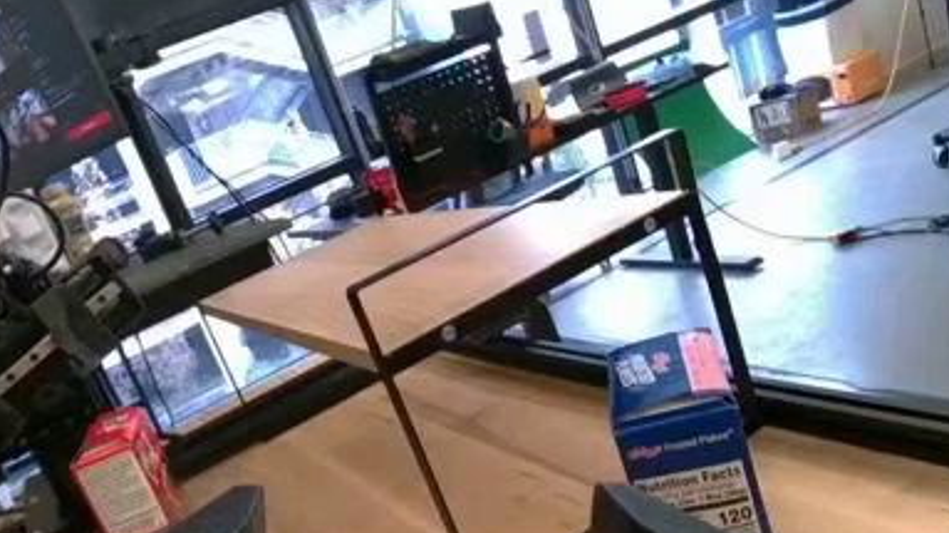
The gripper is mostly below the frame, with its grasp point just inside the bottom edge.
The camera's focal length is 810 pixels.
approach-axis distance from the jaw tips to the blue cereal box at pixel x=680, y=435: 15.2 centimeters
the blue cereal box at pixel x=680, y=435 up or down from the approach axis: down
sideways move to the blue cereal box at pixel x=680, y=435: right by 9.6 centimeters
